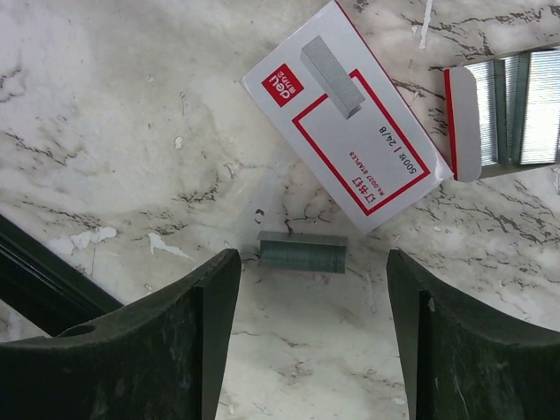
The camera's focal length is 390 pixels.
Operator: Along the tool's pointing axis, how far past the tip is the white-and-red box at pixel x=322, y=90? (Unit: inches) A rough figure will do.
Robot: 1 inch
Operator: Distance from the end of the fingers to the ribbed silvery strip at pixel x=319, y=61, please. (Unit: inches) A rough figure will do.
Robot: 3 inches
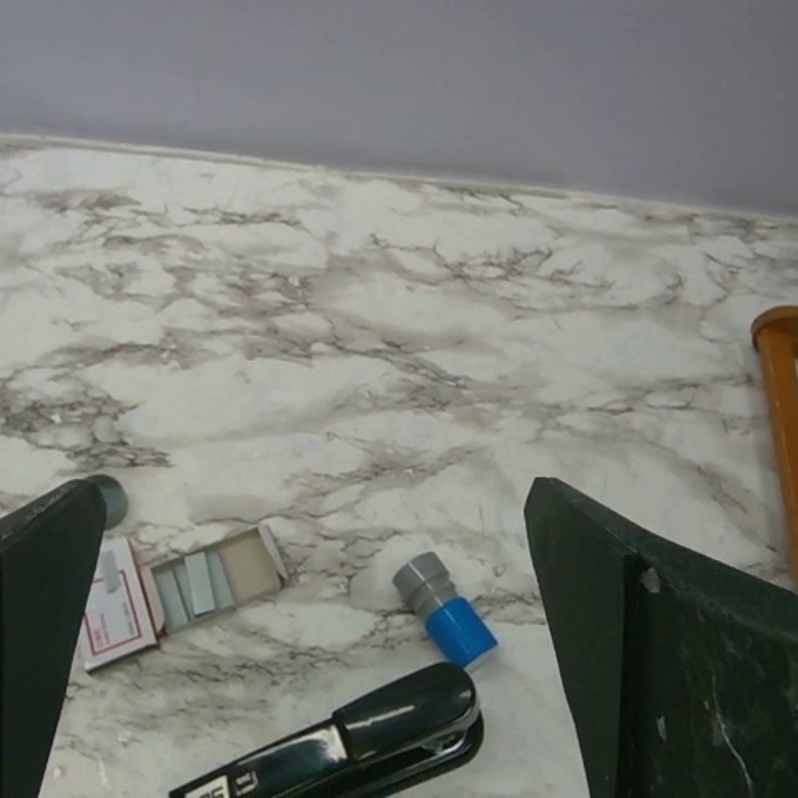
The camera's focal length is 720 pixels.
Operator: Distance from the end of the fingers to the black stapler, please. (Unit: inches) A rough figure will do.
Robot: 8 inches
